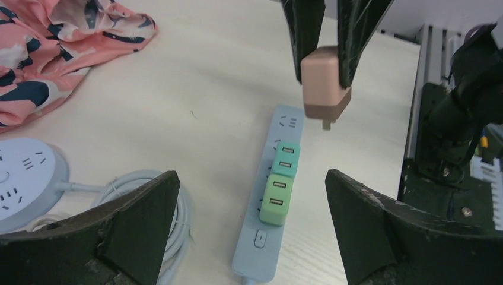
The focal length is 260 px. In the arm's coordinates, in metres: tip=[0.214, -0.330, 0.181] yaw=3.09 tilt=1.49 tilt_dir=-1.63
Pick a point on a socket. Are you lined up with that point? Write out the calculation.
Socket: pixel (288, 123)
Spot straight below the gripper: (248, 240)
Offset right in the picture ≈ 0.054 m
Offset up in the picture ≈ 0.155 m
Picture right, in the arm's axes = (cos(yaw), sin(yaw)) = (cos(3.09), sin(3.09)) = (-0.999, 0.052)
Picture up, in the arm's axes = (-sin(yaw), cos(yaw)) = (-0.052, -0.999)
Move = offset right · picture right + offset up · picture up = 0.054 · (-0.999, 0.052) + 0.155 · (-0.052, -0.999) = (-0.062, -0.152) m
Target = tip + move = (0.214, -0.330) + (-0.062, -0.152) = (0.152, -0.482) m
Length of the move = √((-0.062)² + (-0.152)²) = 0.164 m
Lined up (within 0.02 m)? 0.164 ≥ 0.02, so no
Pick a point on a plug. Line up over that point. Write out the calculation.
Plug: pixel (325, 79)
Spot straight below the gripper: (248, 240)
Offset right in the picture ≈ 0.049 m
Offset up in the picture ≈ 0.063 m
Picture right, in the arm's axes = (cos(yaw), sin(yaw)) = (cos(3.09), sin(3.09)) = (-0.999, 0.052)
Picture up, in the arm's axes = (-sin(yaw), cos(yaw)) = (-0.052, -0.999)
Move = offset right · picture right + offset up · picture up = 0.049 · (-0.999, 0.052) + 0.063 · (-0.052, -0.999) = (-0.052, -0.060) m
Target = tip + move = (0.214, -0.330) + (-0.052, -0.060) = (0.162, -0.390) m
Length of the move = √((-0.052)² + (-0.060)²) = 0.079 m
Lined up before the move (within 0.02 m)? 0.079 ≥ 0.02, so no
